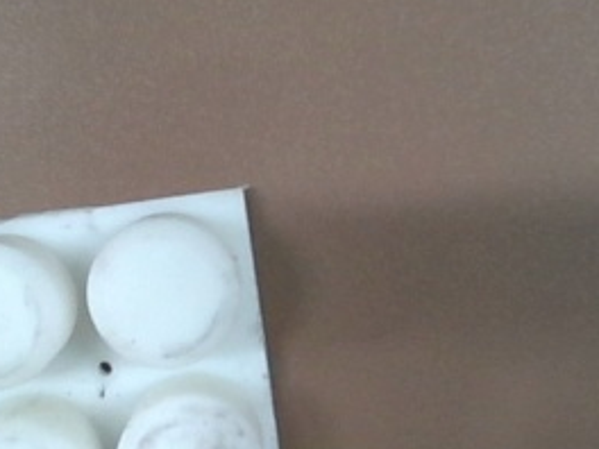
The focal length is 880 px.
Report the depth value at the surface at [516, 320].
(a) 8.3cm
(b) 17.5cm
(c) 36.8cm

b

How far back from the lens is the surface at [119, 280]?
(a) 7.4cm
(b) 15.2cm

b

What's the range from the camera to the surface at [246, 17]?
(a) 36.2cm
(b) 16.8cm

b

